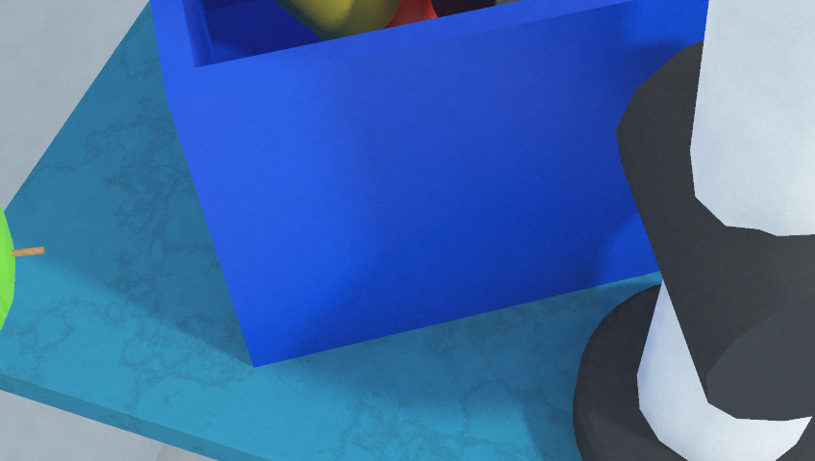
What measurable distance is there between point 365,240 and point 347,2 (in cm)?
17.3

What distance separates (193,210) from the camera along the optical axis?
2.207ft

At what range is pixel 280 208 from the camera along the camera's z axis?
50.1 cm

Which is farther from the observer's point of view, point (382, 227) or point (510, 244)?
point (510, 244)

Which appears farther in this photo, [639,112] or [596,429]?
[596,429]

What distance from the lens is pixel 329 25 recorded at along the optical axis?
0.657m

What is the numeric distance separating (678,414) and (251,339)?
8.78 inches

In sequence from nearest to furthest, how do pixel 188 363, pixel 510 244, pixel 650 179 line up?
pixel 650 179 < pixel 510 244 < pixel 188 363

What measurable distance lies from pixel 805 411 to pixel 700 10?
17.1 centimetres

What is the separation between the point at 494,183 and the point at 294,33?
11.05 inches

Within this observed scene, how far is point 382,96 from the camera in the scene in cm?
45.8

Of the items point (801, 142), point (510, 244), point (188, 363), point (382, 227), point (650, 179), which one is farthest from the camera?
point (188, 363)

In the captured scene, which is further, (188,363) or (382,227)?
(188,363)

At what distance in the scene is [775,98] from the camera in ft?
1.065

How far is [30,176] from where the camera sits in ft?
2.277

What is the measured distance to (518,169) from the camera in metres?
0.522

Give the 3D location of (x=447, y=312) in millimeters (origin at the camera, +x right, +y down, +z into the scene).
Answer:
(22, 46, 612)

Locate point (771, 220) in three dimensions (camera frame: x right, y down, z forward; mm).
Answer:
(122, -3, 368)

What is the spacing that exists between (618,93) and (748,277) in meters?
0.145

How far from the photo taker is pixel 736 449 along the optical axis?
0.505m

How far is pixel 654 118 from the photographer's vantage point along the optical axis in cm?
42.8

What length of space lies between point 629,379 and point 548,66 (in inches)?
6.95

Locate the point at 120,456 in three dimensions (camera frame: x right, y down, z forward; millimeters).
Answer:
(-379, 299, 1454)
